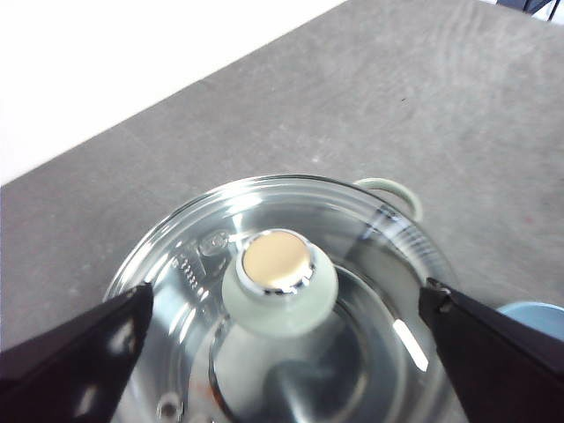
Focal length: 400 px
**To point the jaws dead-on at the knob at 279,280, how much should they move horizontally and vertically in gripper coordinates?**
left 0.5 centimeters; down 4.2 centimeters

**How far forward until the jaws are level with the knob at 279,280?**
8.0 centimeters

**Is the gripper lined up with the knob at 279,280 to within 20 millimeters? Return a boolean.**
false

